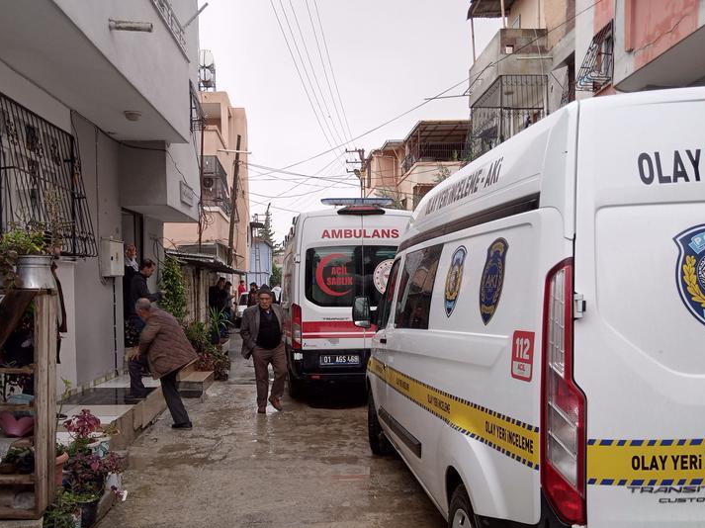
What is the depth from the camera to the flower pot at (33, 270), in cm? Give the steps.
Edge pixels: (16, 277), (54, 278)
Physical size parallel to the image plane ≈ 22.4 cm
Size in the image = √((54 − 16)² + (278 − 277)²) = 38 px
Focal length ≈ 650 px
Depth = focal length × physical size / size in the image = 650 × 22.4 / 38 = 383.2 cm
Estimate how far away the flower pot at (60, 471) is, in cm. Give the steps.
Edge pixels: (64, 452), (56, 487)
Physical size parallel to the image plane ≈ 22.5 cm
Size in the image = √((64 − 56)² + (487 − 452)²) = 36 px
Depth = focal length × physical size / size in the image = 650 × 22.5 / 36 = 406.2 cm
